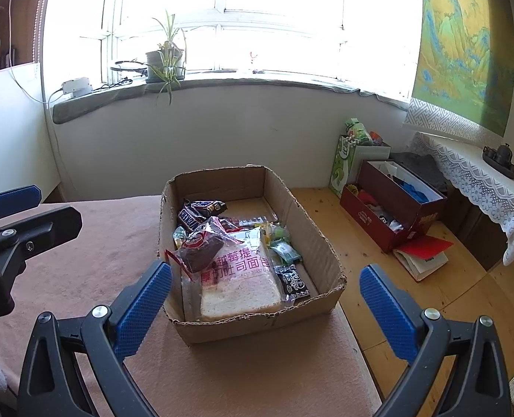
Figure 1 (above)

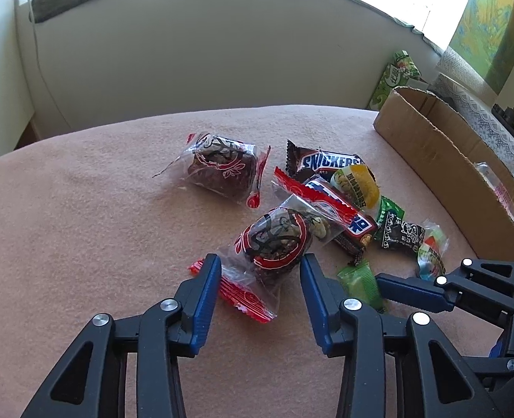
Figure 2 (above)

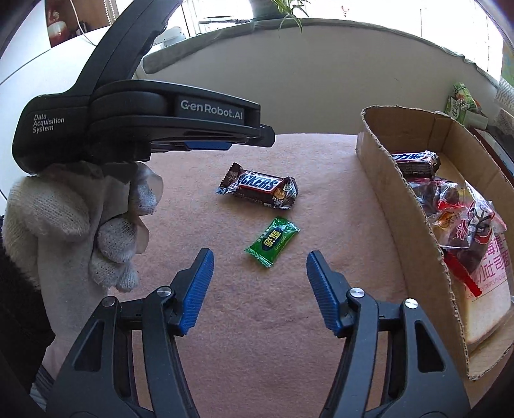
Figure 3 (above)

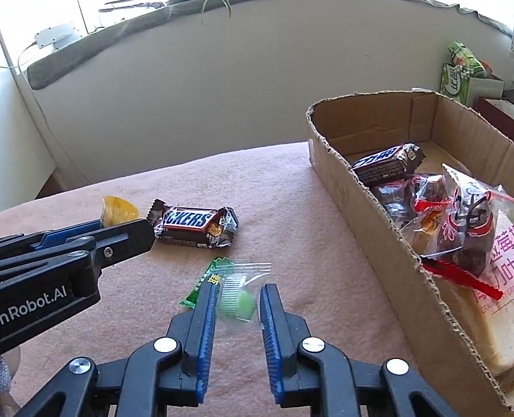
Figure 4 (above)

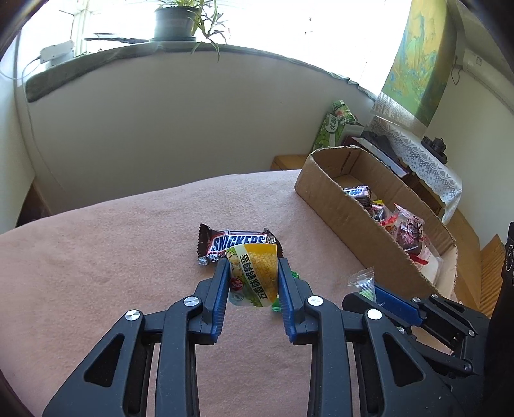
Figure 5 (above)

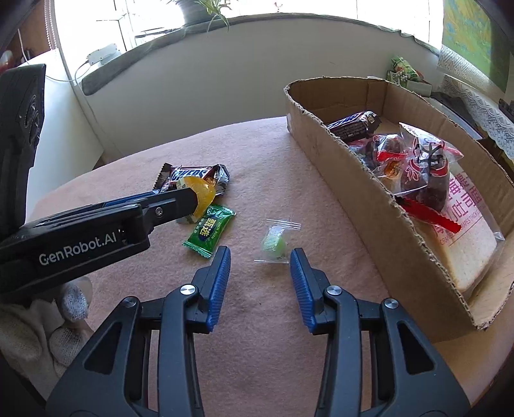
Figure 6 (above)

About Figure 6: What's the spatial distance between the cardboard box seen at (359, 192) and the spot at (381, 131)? approx. 16.7 cm
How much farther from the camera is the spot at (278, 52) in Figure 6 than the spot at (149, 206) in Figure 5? 27.6 cm
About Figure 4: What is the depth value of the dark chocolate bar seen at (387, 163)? approx. 18.0 cm
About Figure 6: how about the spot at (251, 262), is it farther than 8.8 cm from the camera yes
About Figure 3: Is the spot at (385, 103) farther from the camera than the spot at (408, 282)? yes
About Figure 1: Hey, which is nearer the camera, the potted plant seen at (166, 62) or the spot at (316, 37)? the potted plant seen at (166, 62)
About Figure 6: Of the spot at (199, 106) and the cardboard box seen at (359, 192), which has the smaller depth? the cardboard box seen at (359, 192)
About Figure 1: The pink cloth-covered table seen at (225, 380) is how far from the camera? approx. 16.4 cm
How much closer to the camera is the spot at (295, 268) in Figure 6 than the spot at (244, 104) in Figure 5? 48.1 cm
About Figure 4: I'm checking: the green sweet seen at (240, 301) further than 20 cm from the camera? no
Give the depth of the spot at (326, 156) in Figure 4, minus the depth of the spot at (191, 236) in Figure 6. 4.2 cm
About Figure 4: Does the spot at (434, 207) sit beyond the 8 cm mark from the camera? yes
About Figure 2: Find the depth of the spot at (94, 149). approx. 16.6 cm
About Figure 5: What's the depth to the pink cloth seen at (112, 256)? approx. 15.3 cm
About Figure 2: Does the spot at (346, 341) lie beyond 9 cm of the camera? no
